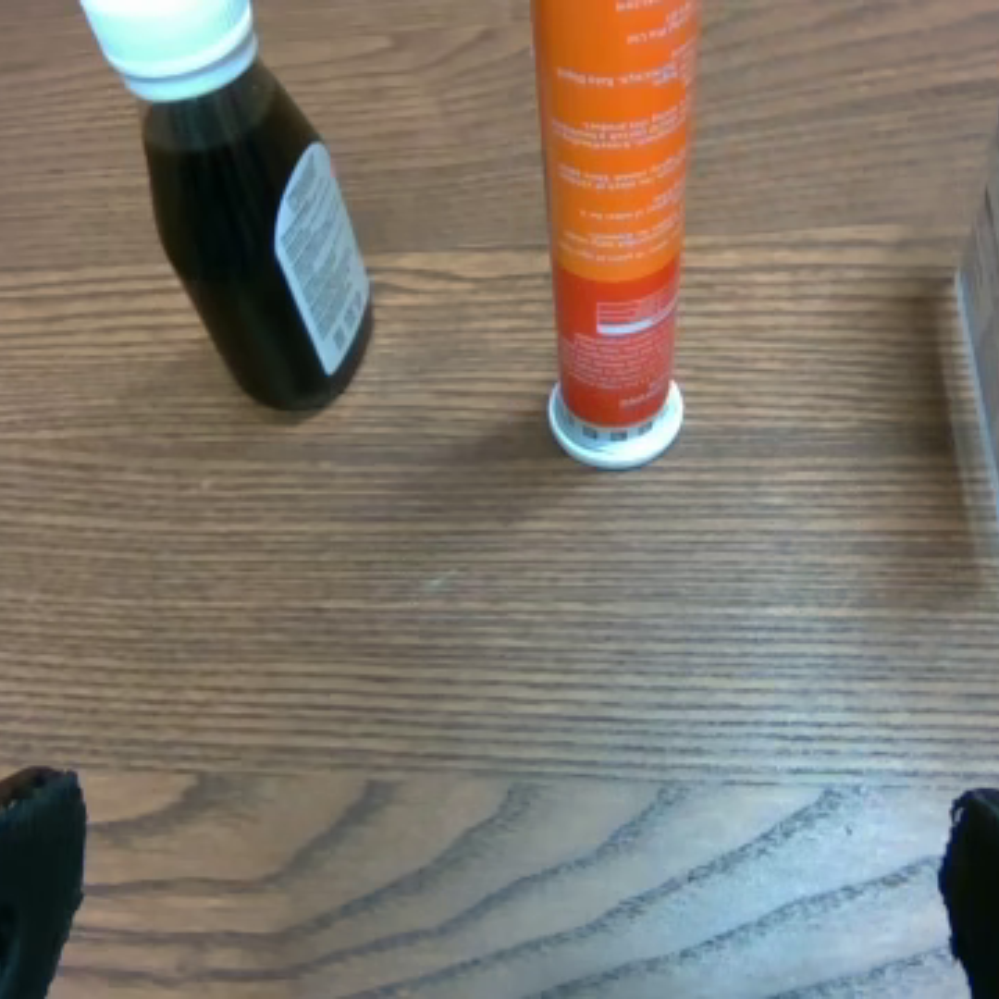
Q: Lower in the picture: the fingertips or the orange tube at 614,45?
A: The fingertips
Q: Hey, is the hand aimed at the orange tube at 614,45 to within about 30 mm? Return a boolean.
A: False
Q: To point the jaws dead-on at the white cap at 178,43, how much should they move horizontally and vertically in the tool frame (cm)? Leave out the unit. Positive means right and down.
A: [-6.2, -7.6]
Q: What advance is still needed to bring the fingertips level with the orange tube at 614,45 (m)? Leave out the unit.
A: 0.083
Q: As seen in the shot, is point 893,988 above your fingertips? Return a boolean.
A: False
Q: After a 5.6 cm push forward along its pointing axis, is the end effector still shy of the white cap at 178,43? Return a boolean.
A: True
